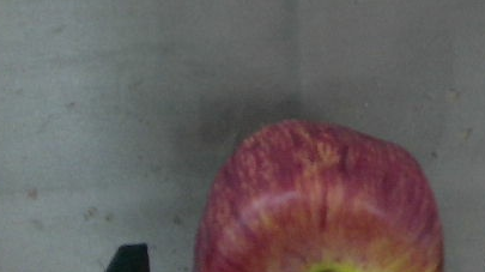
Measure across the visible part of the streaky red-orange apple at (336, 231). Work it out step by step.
Physical size ≈ 5.6 cm
Edges: (199, 231), (442, 231)
Size in the image = 442 - 199 = 243 px
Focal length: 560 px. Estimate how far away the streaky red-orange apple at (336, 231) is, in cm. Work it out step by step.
Distance from the camera = focal length · physical size / size in the image = 560 · 5.6 / 243 = 12.9 cm
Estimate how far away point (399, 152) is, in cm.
13.9
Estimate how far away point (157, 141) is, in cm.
17.6
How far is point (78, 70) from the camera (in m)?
0.171
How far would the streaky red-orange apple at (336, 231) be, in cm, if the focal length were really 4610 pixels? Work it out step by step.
Distance from the camera = focal length · physical size / size in the image = 4610 · 5.6 / 243 = 106.2 cm
